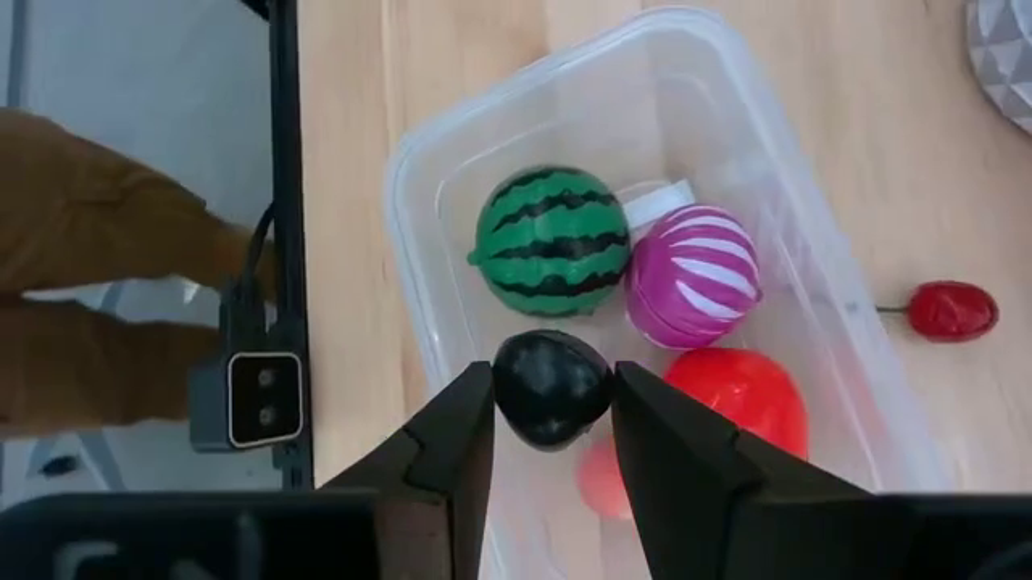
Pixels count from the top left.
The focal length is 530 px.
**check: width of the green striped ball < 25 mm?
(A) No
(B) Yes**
(A) No

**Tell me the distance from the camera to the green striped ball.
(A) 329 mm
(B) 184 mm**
(B) 184 mm

